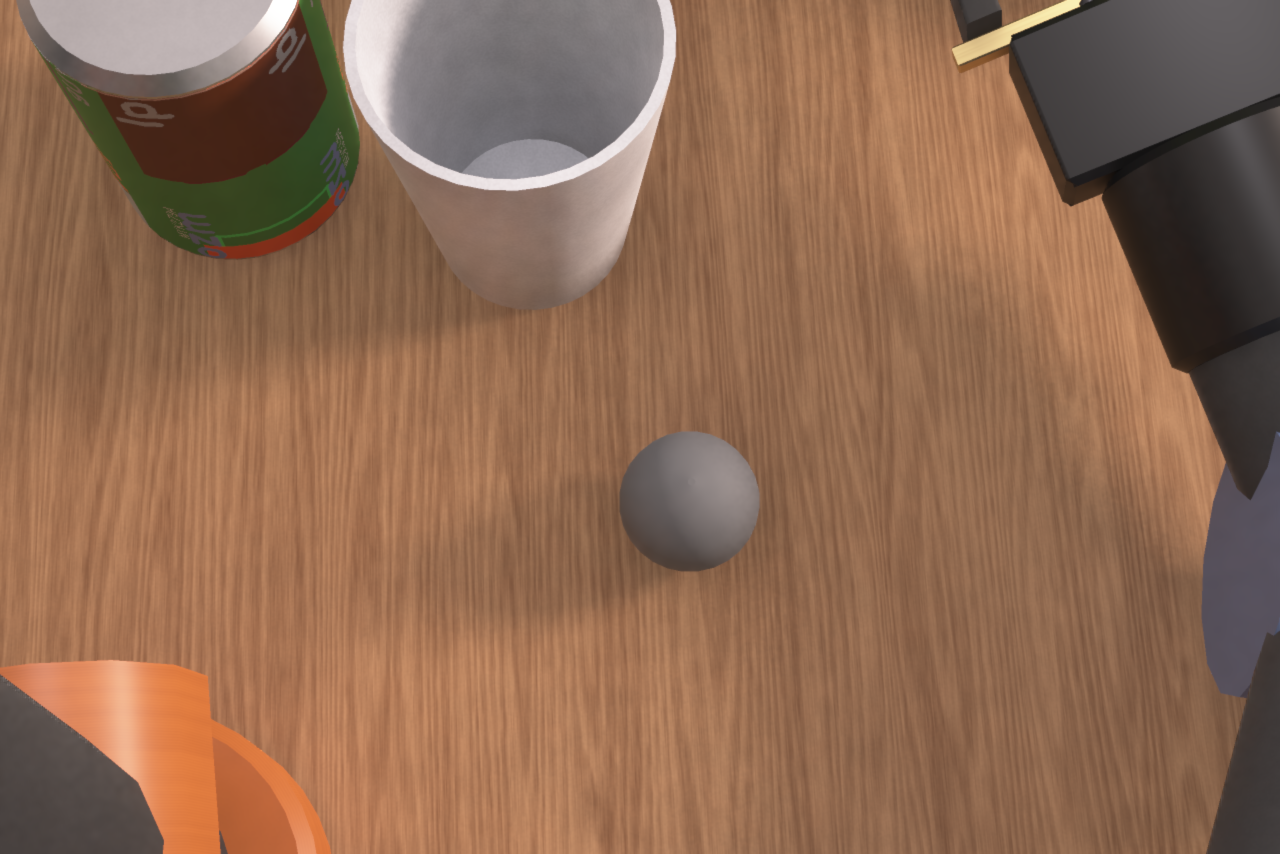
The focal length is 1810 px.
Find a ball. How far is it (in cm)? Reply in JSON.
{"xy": [689, 501], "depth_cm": 49.1}
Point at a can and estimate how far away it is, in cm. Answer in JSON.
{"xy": [209, 113], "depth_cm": 46.6}
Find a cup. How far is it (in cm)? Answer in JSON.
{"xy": [516, 124], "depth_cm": 55.6}
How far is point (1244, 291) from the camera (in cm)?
46.2
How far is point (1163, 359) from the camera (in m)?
0.55
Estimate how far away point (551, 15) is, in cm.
50.6
